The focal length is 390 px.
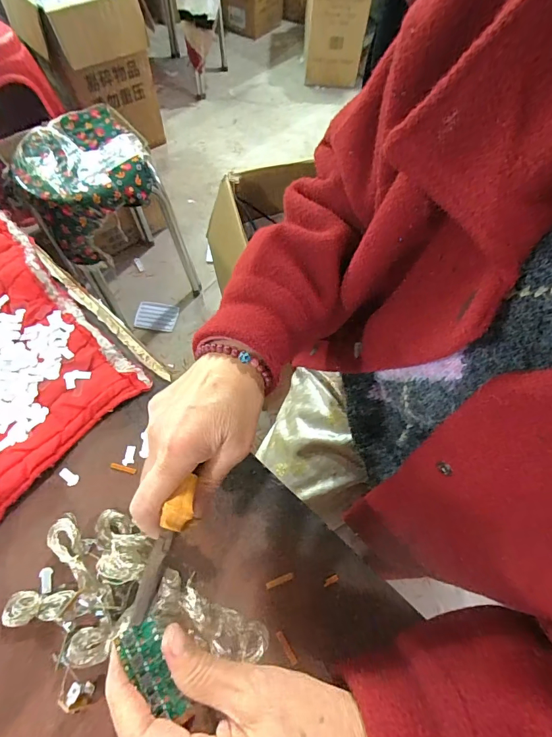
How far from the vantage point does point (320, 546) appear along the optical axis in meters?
0.305

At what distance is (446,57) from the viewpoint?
20.2 centimetres

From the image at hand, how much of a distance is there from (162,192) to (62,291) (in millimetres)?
658

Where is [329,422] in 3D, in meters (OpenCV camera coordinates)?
(0.066, 0.066, 0.472)

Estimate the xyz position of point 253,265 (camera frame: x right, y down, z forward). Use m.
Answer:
(-0.017, -0.075, 0.282)

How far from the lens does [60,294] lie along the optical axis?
40.3 cm

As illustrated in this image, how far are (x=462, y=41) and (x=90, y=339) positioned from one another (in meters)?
0.360

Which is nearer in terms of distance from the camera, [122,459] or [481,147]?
[481,147]

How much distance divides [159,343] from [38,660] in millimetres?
1011

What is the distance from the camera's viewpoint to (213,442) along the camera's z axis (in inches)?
9.51

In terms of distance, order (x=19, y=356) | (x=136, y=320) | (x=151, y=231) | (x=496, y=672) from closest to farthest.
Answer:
(x=496, y=672) < (x=19, y=356) < (x=136, y=320) < (x=151, y=231)

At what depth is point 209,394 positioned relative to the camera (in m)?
0.249

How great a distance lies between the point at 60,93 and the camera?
4.397 feet

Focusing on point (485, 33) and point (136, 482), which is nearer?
point (485, 33)

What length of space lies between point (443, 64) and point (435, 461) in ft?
0.821

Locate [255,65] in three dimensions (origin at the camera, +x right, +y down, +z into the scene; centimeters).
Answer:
(-11.6, -169.1, 215.4)

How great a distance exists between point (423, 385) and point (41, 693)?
1.119 ft

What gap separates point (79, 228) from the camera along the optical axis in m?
0.871

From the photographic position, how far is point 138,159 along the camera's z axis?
892mm

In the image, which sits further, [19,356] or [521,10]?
[19,356]

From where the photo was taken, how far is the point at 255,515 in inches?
12.33

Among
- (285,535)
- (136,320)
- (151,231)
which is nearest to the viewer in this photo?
(285,535)

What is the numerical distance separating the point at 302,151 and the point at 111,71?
30.86 inches
